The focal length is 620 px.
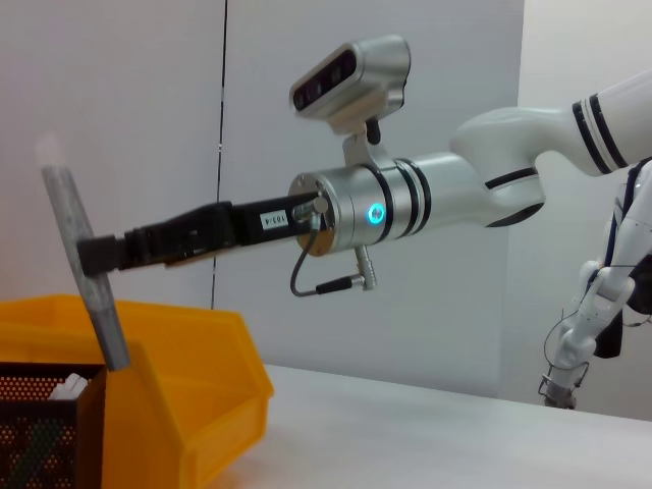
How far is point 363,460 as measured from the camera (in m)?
0.52

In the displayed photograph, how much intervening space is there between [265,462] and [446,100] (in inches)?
19.61

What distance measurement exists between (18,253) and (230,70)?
0.41 meters

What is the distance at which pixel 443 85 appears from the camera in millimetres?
785

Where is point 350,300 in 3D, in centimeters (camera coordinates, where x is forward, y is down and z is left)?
(82.4, 7.0, -4.2)

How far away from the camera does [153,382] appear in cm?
37.9

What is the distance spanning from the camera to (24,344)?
405 millimetres

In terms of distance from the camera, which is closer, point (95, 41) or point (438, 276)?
point (95, 41)

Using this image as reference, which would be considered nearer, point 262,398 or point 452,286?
point 262,398

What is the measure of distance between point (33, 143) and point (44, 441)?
1.175 feet

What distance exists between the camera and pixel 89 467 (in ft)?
1.07

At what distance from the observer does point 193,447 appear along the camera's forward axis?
37.9 cm

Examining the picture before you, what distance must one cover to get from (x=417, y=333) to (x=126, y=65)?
473 millimetres

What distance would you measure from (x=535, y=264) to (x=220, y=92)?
1713 millimetres

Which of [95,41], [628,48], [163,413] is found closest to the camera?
[163,413]

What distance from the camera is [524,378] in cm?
229.5

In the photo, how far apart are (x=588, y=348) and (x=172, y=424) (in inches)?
67.18

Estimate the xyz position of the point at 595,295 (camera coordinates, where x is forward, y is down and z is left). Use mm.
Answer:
(1756, 136, -774)

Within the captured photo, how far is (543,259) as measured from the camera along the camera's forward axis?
2276mm

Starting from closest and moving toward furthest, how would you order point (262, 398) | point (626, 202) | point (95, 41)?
point (262, 398) < point (95, 41) < point (626, 202)

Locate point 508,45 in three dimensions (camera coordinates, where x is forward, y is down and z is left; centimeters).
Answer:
(76.4, -24.7, -23.1)

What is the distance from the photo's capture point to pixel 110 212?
674 mm

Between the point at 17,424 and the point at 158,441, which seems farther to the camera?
the point at 158,441
